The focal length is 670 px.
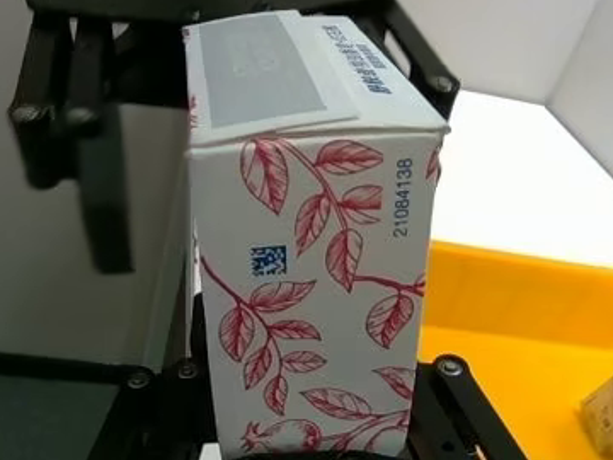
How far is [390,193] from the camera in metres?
0.103

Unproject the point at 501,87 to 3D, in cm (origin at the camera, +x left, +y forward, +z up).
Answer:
(-25.6, 89.7, 18.8)

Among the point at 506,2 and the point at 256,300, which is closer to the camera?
the point at 256,300

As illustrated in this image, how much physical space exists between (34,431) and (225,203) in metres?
1.081

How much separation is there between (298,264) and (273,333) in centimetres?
1.4

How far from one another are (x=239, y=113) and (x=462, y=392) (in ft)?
0.272

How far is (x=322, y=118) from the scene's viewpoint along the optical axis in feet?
0.323

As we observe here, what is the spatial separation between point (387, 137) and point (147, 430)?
8.2 centimetres

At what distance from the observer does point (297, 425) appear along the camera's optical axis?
0.408ft

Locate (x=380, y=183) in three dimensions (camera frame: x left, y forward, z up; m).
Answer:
(-0.011, 0.102, 0.007)

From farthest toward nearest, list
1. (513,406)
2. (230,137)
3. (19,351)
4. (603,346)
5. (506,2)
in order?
(19,351) > (506,2) > (603,346) > (513,406) > (230,137)

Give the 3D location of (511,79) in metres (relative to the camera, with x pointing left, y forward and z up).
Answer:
(-0.268, 0.890, 0.197)

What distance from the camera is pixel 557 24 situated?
85.2cm

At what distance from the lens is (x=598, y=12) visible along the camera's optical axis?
33.13 inches

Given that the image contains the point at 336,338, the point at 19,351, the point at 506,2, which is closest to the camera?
the point at 336,338

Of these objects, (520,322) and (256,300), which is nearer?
(256,300)

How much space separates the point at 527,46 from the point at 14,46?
64.1 cm

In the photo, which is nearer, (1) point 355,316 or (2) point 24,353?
(1) point 355,316

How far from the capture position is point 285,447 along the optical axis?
0.127 meters

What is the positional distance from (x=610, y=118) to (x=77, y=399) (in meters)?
0.907

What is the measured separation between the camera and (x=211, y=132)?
98mm

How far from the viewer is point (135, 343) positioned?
111.2 centimetres

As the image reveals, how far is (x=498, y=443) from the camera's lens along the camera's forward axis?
0.138m
